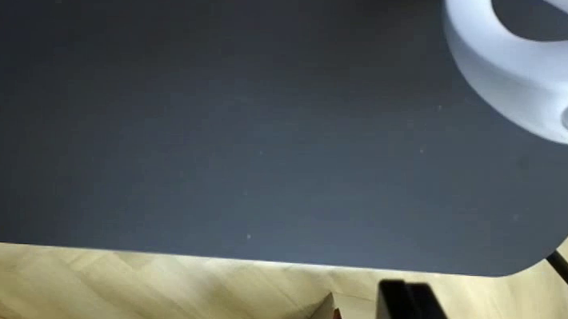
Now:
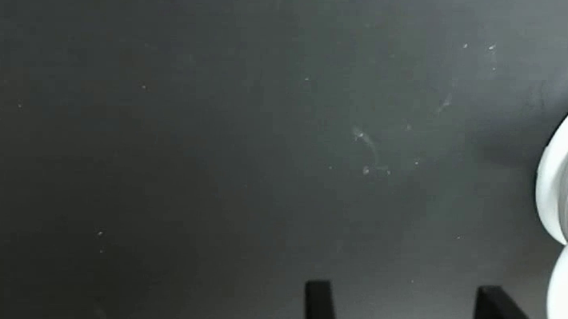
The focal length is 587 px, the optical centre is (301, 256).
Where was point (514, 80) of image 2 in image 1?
out of view
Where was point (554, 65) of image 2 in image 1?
out of view
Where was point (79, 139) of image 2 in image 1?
out of view
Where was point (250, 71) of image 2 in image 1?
out of view
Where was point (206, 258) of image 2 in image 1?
out of view
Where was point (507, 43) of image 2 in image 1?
out of view
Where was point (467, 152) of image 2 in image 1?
out of view
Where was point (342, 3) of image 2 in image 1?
out of view
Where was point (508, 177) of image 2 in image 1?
out of view
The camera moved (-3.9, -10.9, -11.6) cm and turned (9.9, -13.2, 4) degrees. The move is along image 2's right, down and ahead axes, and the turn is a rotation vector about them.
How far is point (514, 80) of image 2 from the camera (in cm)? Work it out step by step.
In image 1: out of view, so can't triangulate
Depth ~ 35.3 cm
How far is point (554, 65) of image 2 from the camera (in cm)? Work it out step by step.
In image 1: out of view, so can't triangulate
Depth ~ 35.3 cm
